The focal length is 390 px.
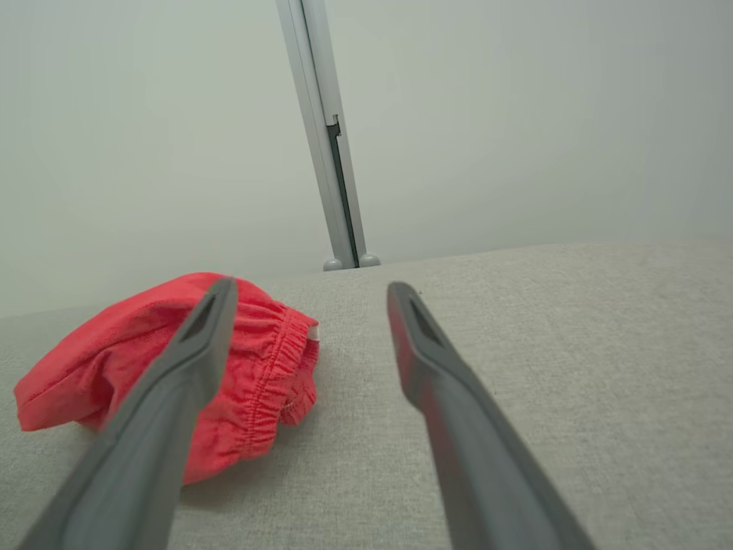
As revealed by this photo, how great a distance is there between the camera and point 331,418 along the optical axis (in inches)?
9.44

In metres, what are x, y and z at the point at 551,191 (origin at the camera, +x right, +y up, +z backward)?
(0.297, 0.136, -0.654)

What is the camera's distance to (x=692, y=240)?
1.284ft

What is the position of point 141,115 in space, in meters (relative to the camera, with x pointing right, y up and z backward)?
(-0.390, 0.278, -0.613)

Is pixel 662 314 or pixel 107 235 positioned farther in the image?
pixel 107 235

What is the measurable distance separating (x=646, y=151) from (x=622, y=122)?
63 mm

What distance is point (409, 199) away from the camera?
0.672 meters

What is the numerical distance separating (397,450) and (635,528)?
0.109m

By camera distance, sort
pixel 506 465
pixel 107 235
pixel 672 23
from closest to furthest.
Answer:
pixel 506 465 < pixel 672 23 < pixel 107 235

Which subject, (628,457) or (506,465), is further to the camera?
(628,457)

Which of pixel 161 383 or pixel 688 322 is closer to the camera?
pixel 161 383

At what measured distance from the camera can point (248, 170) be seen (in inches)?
25.75

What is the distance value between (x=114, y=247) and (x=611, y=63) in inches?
36.22

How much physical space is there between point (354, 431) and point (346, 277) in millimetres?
214

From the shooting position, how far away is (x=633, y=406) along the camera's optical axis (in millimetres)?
228

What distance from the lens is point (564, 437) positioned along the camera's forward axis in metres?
0.215

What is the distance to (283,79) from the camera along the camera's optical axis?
1.920 feet

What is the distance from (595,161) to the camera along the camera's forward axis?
629 mm

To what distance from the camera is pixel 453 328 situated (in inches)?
12.04

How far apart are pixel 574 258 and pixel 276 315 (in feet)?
1.000

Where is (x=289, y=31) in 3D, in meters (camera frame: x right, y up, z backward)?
(-0.115, 0.365, -0.554)

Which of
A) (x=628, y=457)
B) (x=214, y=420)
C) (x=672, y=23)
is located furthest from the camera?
(x=672, y=23)

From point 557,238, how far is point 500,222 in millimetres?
102
